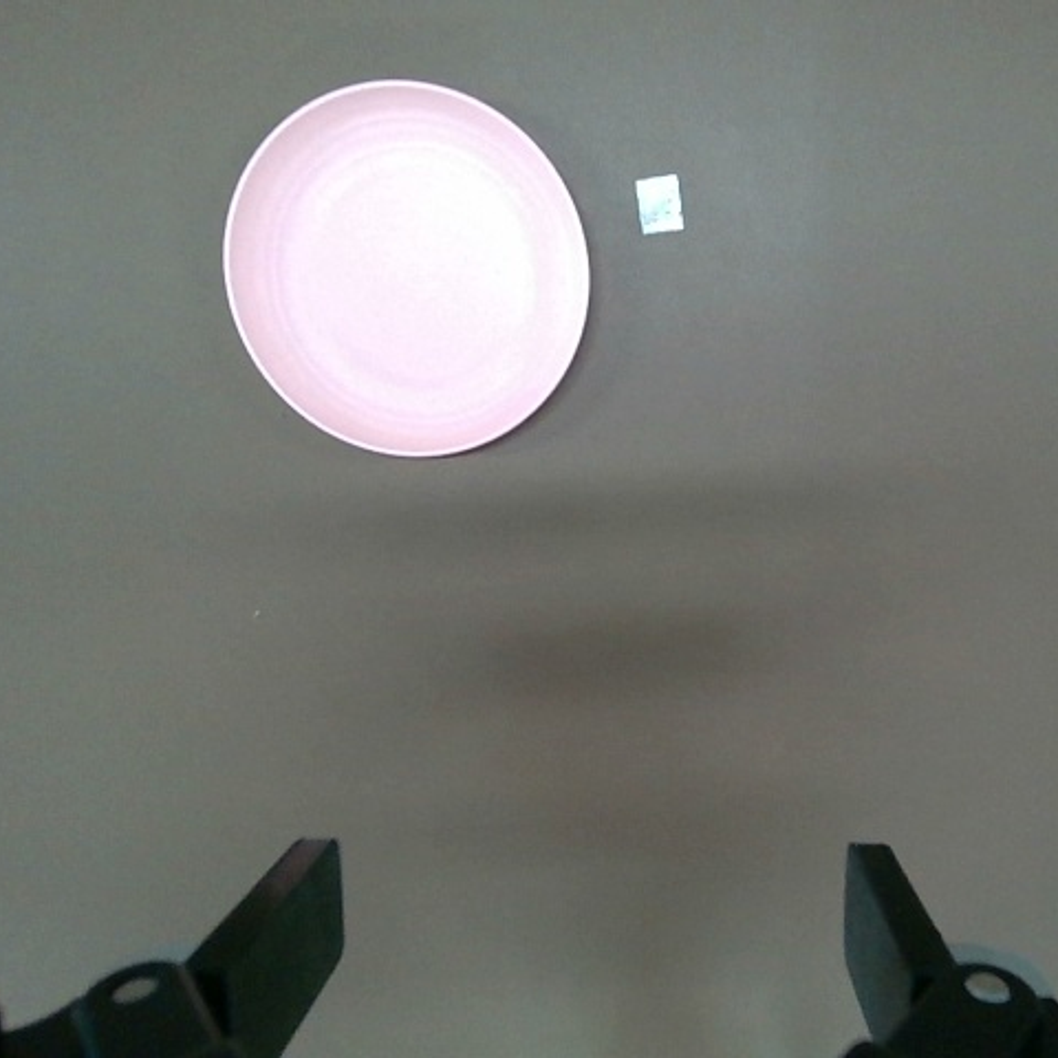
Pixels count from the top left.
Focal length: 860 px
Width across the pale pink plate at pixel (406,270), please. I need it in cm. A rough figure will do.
I'd estimate 20 cm.
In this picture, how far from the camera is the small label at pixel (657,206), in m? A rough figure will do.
Roughly 0.49 m.
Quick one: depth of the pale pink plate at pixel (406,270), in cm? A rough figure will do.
48 cm, roughly.
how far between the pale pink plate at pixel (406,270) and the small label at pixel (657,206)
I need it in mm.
Just about 148 mm.
